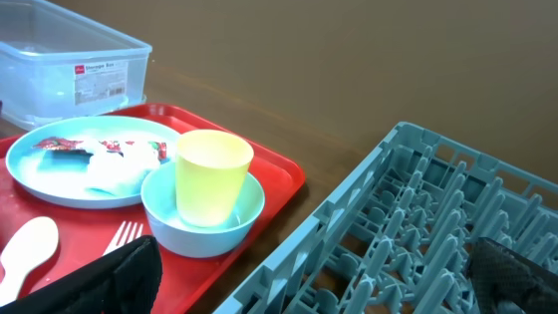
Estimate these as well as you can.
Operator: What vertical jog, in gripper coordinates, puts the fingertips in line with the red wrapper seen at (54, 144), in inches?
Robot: Down 3.8 in.
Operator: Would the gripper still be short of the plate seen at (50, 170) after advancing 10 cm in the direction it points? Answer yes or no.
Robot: Yes.
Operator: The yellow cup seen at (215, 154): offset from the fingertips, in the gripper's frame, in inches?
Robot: Left 4.2 in, down 3.5 in, forward 9.0 in.
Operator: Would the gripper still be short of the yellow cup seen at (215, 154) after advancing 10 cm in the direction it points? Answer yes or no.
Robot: Yes.
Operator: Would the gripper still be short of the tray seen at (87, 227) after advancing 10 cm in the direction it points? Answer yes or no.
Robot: Yes.
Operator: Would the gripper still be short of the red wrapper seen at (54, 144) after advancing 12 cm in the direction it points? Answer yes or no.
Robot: Yes.
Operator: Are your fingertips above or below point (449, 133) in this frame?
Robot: Below.
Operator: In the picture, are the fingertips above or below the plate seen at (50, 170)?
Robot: Below.
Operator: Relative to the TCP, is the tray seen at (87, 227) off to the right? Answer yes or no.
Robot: No.
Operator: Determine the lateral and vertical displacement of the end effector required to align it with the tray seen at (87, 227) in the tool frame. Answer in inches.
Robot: Left 8.5 in, down 5.3 in.
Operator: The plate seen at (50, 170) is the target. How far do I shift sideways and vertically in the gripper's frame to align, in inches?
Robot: Left 11.5 in, down 4.4 in.
